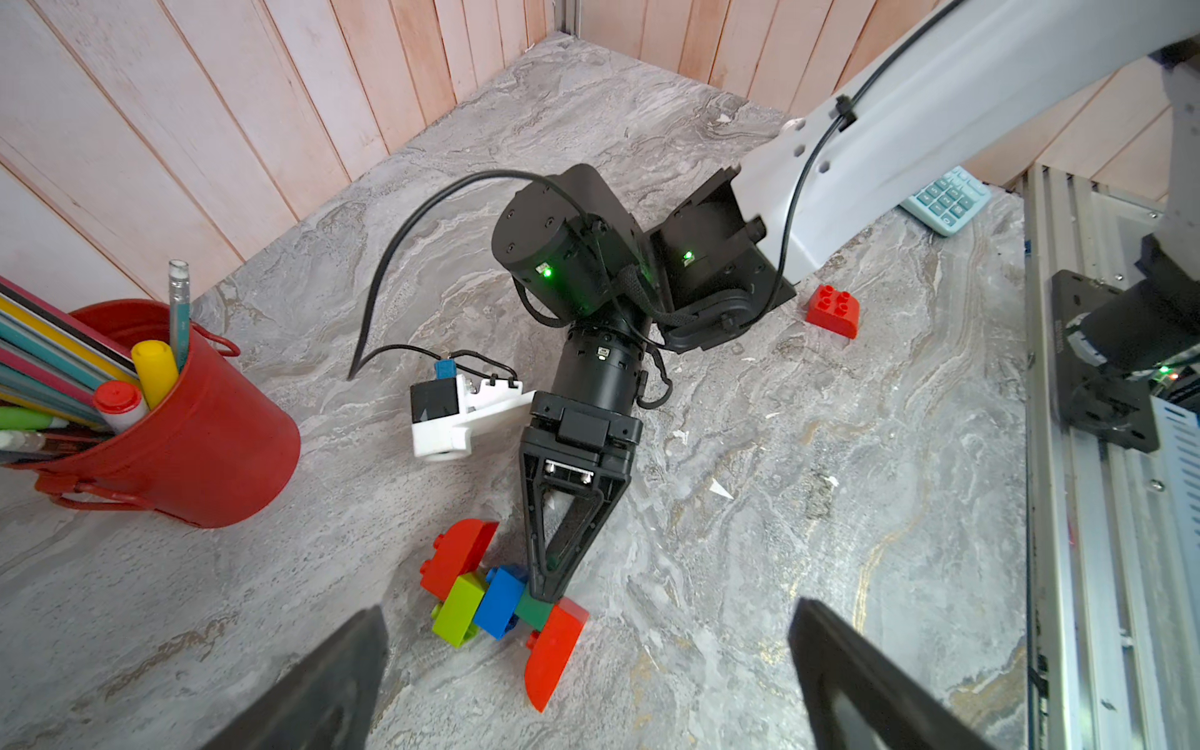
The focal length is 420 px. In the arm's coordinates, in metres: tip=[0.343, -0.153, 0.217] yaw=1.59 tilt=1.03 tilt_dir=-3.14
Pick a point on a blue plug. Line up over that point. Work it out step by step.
Blue plug: pixel (445, 370)
Going straight down, the gripper lands at: (580, 651)
Gap right in the image ≈ -0.092 m
Gap up in the image ≈ 0.150 m
Image right, in the arm's axes = (cos(yaw), sin(yaw)) = (cos(1.59), sin(1.59)) = (-0.019, 1.000)
Image up, in the arm's axes = (-sin(yaw), cos(yaw)) = (-1.000, -0.019)
Move = gap right × image right + gap up × image up = -0.092 × (-0.019, 1.000) + 0.150 × (-1.000, -0.019) = (-0.148, -0.095) m
Goal = tip + move = (0.343, -0.153) + (-0.148, -0.095) = (0.195, -0.248) m
Length of the move = √((-0.148)² + (-0.095)²) = 0.176 m
Already lined up (within 0.02 m)? 0.176 ≥ 0.02, so no
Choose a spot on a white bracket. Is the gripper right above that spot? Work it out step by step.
White bracket: pixel (448, 429)
Going straight down, the gripper lands at: (580, 651)
Gap right in the image ≈ -0.083 m
Gap up in the image ≈ 0.108 m
Image right, in the arm's axes = (cos(yaw), sin(yaw)) = (cos(1.59), sin(1.59)) = (-0.019, 1.000)
Image up, in the arm's axes = (-sin(yaw), cos(yaw)) = (-1.000, -0.019)
Move = gap right × image right + gap up × image up = -0.083 × (-0.019, 1.000) + 0.108 × (-1.000, -0.019) = (-0.106, -0.085) m
Goal = tip + move = (0.343, -0.153) + (-0.106, -0.085) = (0.237, -0.238) m
Length of the move = √((-0.106)² + (-0.085)²) = 0.136 m
Lined up (within 0.02 m)? 0.136 ≥ 0.02, so no
